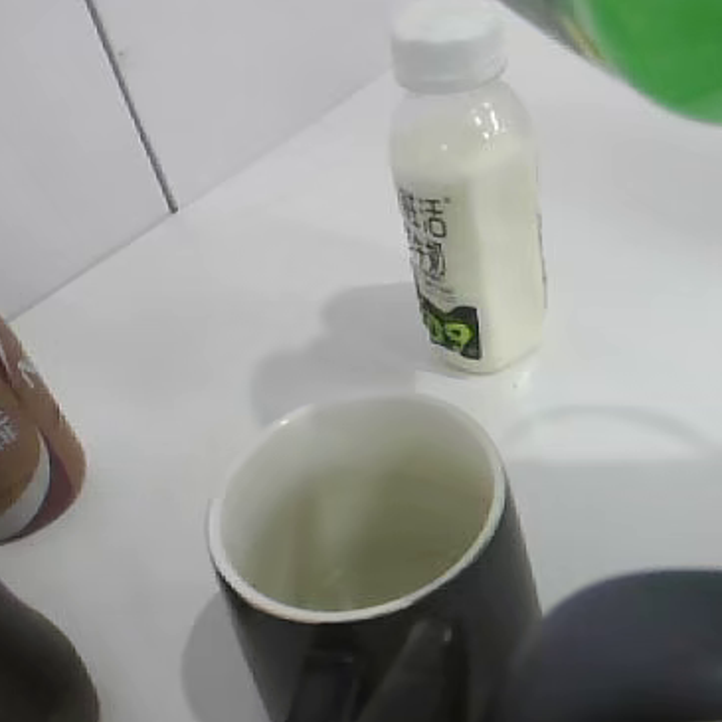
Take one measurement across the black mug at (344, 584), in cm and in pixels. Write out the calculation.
Real size ≈ 7.6 cm
Edges: (231, 620), (518, 530)
Size in the image = √((518 - 231)² + (620 - 530)²) = 301 px
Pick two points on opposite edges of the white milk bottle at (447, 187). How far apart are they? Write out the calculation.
Real size ≈ 5.2 cm
Edges: (396, 191), (538, 180)
Size in the image = √((538 - 396)² + (191 - 180)²) = 142 px
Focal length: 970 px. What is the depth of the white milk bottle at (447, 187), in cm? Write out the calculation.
Depth = focal length · real size / size in the image = 970 · 5.2 / 142 = 35.5 cm
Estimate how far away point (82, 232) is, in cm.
47.9
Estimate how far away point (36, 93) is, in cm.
43.4
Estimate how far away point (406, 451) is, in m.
0.291
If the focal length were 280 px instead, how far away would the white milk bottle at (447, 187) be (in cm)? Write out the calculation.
Depth = focal length · real size / size in the image = 280 · 5.2 / 142 = 10.3 cm
